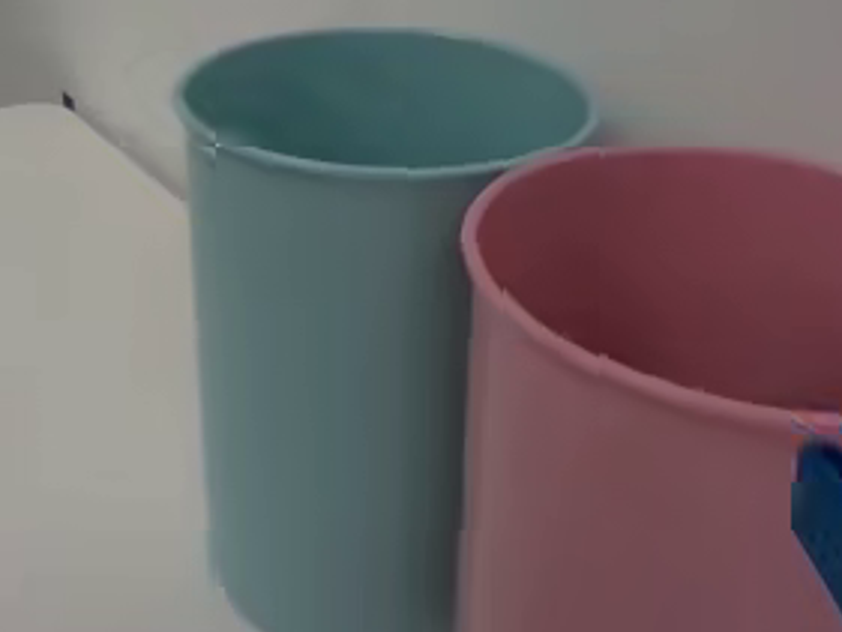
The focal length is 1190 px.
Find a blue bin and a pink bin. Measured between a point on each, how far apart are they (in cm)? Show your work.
Blue bin: at (364, 357), depth: about 41.6 cm
Pink bin: at (747, 630), depth: about 29.2 cm
Difference across the image: about 10.5 cm
Depth difference = 41.6 - 29.2 = 12.4 cm
Distance = sqrt(difference across the image^2 + depth difference^2) = sqrt(10.5^2 + 12.4^2) = 16.2 cm
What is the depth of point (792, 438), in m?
0.27
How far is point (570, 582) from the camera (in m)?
0.32
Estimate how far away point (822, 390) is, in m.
0.41
